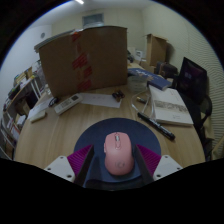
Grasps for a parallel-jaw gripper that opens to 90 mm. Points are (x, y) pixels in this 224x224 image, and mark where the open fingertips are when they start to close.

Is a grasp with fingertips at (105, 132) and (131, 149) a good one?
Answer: No

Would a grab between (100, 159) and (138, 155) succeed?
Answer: Yes

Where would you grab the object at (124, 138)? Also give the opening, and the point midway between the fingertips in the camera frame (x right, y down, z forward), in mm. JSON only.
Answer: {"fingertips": [[101, 154], [136, 150]], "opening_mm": 83, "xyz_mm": [15, 96, 187]}

